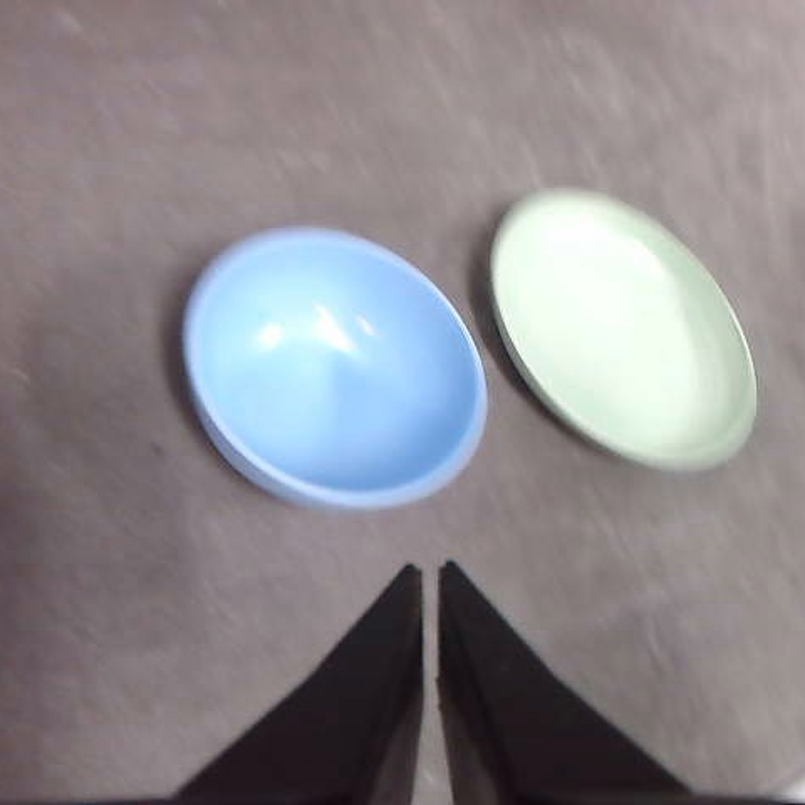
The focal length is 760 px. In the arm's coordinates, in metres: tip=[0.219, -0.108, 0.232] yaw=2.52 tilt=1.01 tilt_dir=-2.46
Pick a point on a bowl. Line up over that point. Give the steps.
Bowl: at (334, 368)
Going straight down, the gripper lands at: (208, 779)
Offset right in the image ~ 0.027 m
Offset up in the image ~ 0.185 m
Image right, in the arm's axes = (cos(yaw), sin(yaw)) = (cos(2.52), sin(2.52)) = (-0.813, 0.582)
Image up, in the arm's axes = (-sin(yaw), cos(yaw)) = (-0.582, -0.813)
Move = offset right * image right + offset up * image up = 0.027 * (-0.813, 0.582) + 0.185 * (-0.582, -0.813) = (-0.130, -0.135) m
Target = tip + move = (0.219, -0.108) + (-0.130, -0.135) = (0.089, -0.243) m
Length of the move = sqrt((-0.130)**2 + (-0.135)**2) = 0.187 m
Lined up before moving (within 0.02 m)? 0.187 >= 0.02, so no
